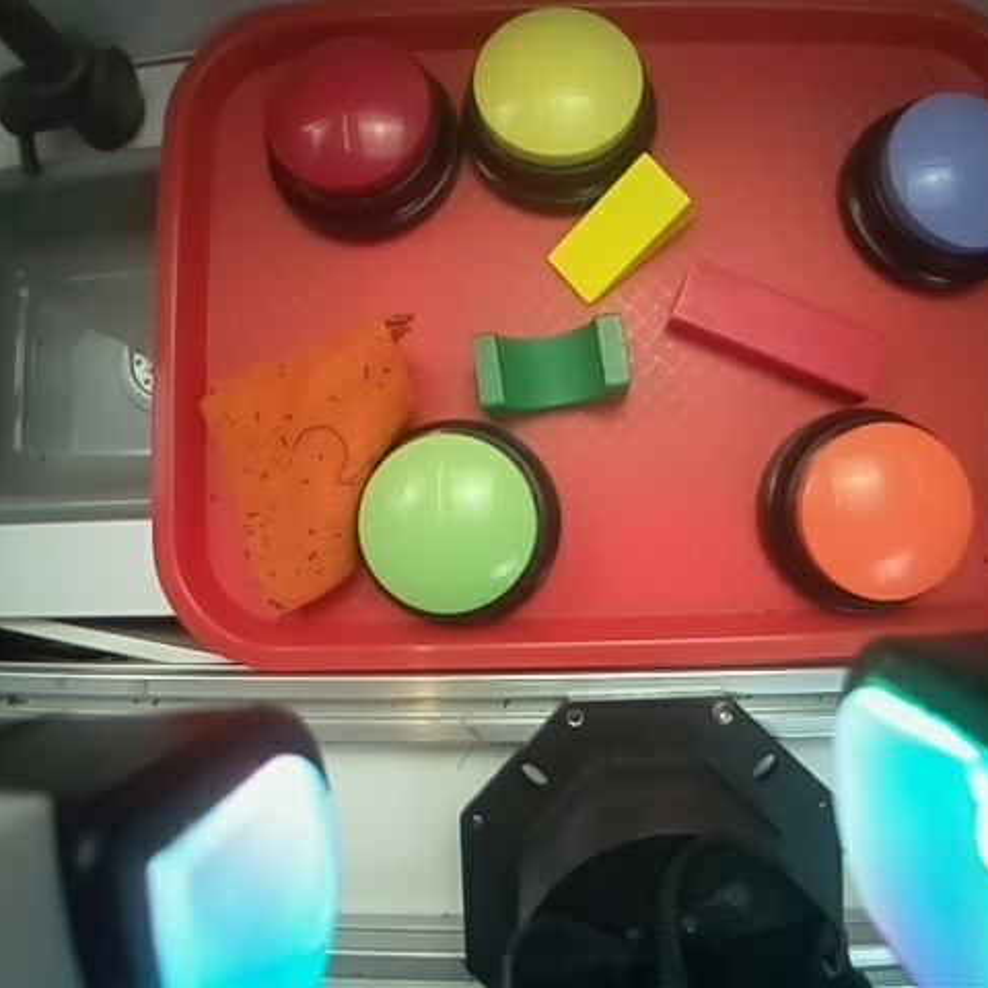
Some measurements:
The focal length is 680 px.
1. how long is the thing, the long flat red block
That's around 9 cm.
2. Find the depth of the long flat red block.
Depth: 28 cm.
3. How far does the red tray lie from the point of view of this shot?
About 30 cm.
4. I'm about to grab the long flat red block. How wide is it?
About 3 cm.
5. What's the camera's distance to the red button?
Around 27 cm.
